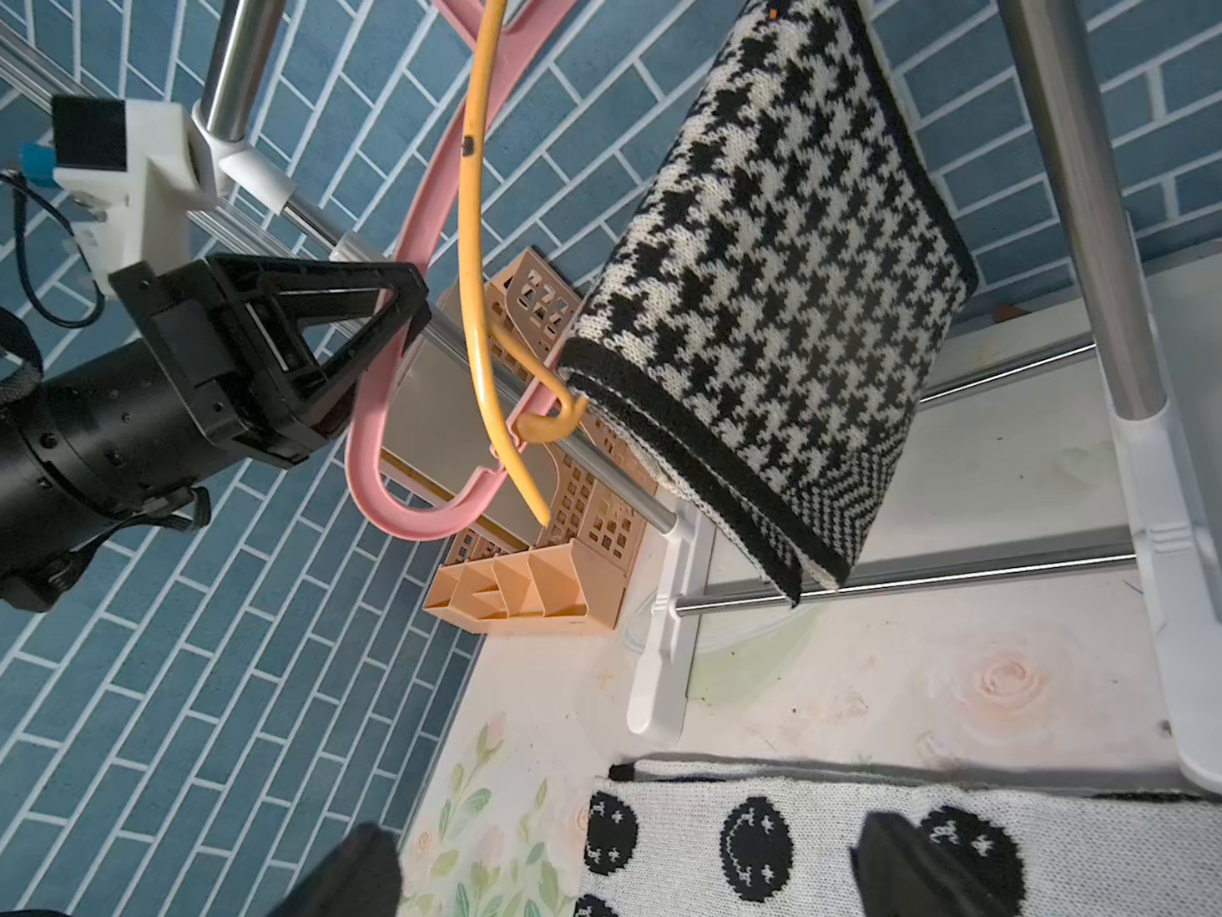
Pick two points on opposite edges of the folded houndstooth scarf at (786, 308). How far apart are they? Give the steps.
True size: about 24.1 cm
Edges: (684, 499), (896, 104)
Size in the image = sqrt((896 - 684)^2 + (499 - 104)^2) = 448 px
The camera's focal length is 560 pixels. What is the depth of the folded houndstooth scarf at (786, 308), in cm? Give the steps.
Distance = focal length * true size / size in the image = 560 * 24.1 / 448 = 30.1 cm
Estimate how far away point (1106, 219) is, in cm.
25.8
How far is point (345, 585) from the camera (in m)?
0.79
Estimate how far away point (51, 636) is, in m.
0.59
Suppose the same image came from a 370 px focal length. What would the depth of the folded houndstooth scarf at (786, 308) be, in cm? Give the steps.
Distance = focal length * true size / size in the image = 370 * 24.1 / 448 = 19.9 cm
